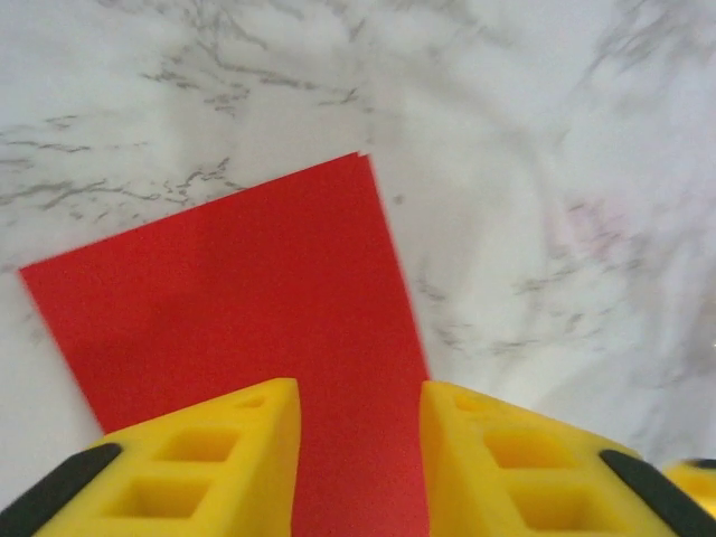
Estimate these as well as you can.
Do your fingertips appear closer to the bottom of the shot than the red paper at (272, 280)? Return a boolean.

True

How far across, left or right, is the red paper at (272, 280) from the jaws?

Left: 2.6 centimeters

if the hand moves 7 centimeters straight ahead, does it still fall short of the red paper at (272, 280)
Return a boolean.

False

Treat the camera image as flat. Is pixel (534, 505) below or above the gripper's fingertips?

Below

